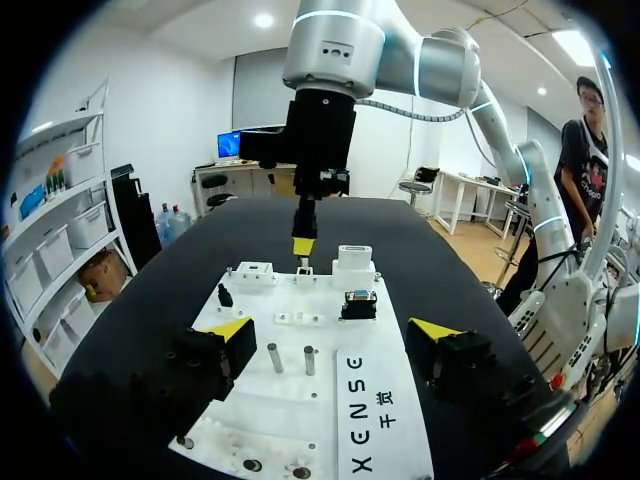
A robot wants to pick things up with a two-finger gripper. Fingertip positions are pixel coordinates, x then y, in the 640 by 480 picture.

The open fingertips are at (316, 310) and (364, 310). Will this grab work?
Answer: No

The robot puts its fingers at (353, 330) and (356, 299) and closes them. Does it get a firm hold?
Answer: Yes

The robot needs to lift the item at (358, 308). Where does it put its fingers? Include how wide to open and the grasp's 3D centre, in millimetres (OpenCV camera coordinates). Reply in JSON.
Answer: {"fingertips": [[328, 316], [385, 311]], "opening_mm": 68, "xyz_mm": [33, 80, 232]}

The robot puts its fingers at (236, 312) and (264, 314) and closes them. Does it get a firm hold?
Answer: No

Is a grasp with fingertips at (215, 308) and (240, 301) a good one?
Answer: Yes

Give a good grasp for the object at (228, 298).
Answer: [[208, 307], [247, 302]]

